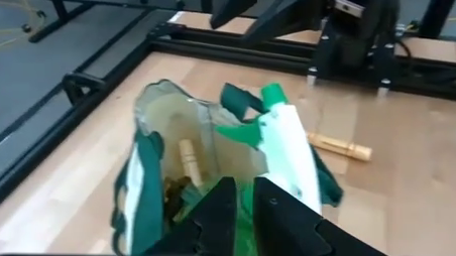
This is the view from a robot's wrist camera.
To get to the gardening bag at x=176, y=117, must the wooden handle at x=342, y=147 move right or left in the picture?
Left
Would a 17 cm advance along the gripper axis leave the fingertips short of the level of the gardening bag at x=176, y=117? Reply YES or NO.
YES
